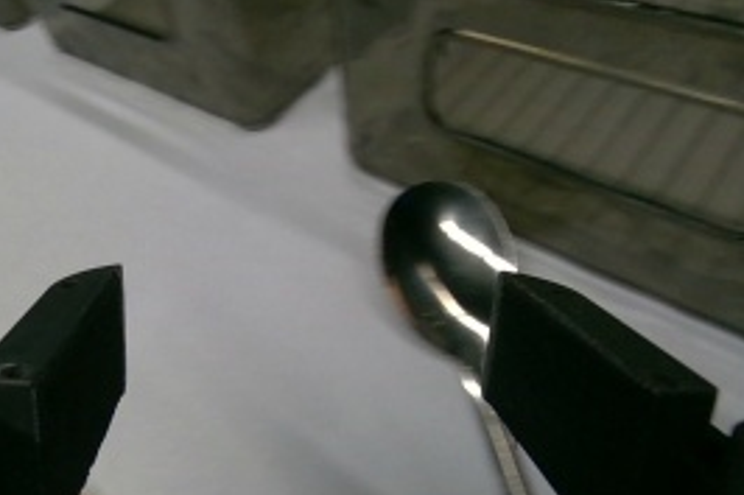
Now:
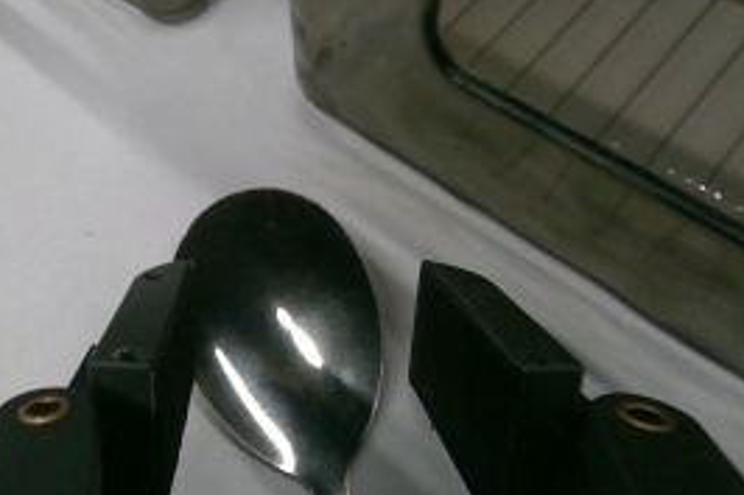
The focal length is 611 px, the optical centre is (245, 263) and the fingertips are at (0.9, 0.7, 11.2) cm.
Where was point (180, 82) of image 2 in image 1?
[265, 164]
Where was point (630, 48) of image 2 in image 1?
[562, 118]
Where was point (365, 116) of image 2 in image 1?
[395, 170]
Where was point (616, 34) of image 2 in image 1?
[552, 111]
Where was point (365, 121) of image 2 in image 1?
[396, 174]
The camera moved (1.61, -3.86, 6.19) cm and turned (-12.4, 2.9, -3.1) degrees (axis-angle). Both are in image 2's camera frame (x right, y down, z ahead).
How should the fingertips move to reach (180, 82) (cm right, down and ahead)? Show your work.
Match in image 1: (265, 164)
Lens distortion: small
Corrected for the turn = (265, 164) rotated by (12.4, -2.9, 3.1) degrees = (244, 22)
Shift in x = 244 - 180 = 64 px
Pixels from centre = 244 - 245 = -1 px
Depth = (focal length * move right - pixels from centre * move ahead) / shift = (611 * 1.61 - (-1) * 6.19) / 64 = (983.71 - (-6.19)) / 64 = 989.9 / 64 = 15.5 cm
Right of the camera = (x - centre x) * depth / focal length = (180 - 245) * 15.5 / 611 = -1.6 cm
Down from the camera = (y - centre y) * depth / focal length = (82 - 263) * 15.5 / 611 = -4.6 cm
From the fingertips = (right, down, depth) - fingertips = (-1.6, -4.6, 15.5) - (0.9, 0.7, 11.2) = (-2.5, -5.3, 4.3) cm
Would the fingertips close on that exact spot? no
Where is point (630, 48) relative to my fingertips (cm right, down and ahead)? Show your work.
Match in image 1: (562, 118)
Lens distortion: small
Corrected for the turn = (562, 118) rotated by (12.4, -2.9, 3.1) degrees = (557, -8)
Shift in x = 557 - 630 = -73 px
Pixels from centre = 557 - 245 = 312 px
Depth = (focal length * move right - pixels from centre * move ahead) / shift = (611 * 1.61 - 312 * 6.19) / (-73) = (983.71 - 1931.28) / (-73) = -947.57 / (-73) = 13.0 cm
Right of the camera = (x - centre x) * depth / focal length = (630 - 245) * 13.0 / 611 = 8.2 cm
Down from the camera = (y - centre y) * depth / focal length = (48 - 263) * 13.0 / 611 = -4.6 cm
From the fingertips = (right, down, depth) - fingertips = (8.2, -4.6, 13.0) - (0.9, 0.7, 11.2) = (7.3, -5.3, 1.8) cm
Would the fingertips close on that exact spot? no
